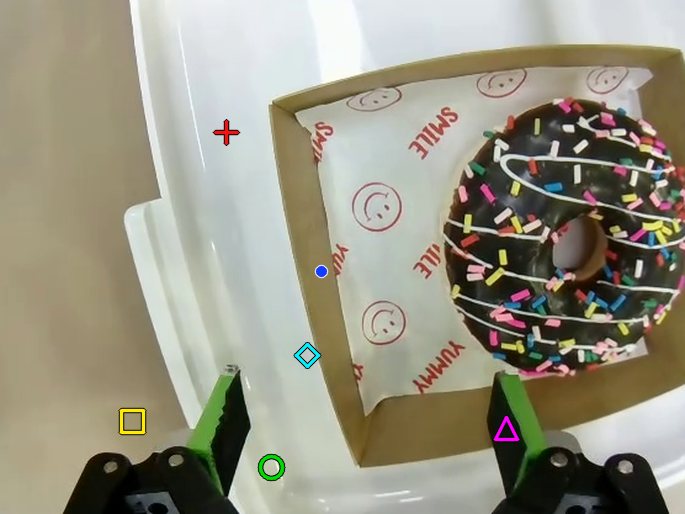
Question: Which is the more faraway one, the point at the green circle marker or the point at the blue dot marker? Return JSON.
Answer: {"estimate": "point at the green circle marker"}

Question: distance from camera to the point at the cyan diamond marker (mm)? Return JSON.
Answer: {"estimate_mm": 170}

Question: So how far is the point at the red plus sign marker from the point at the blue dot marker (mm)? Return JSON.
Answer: {"estimate_mm": 60}

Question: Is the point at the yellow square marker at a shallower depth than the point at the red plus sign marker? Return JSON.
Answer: {"estimate": false}

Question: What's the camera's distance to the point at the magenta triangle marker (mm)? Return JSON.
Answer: {"estimate_mm": 121}

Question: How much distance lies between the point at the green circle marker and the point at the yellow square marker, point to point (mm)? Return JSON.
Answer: {"estimate_mm": 80}

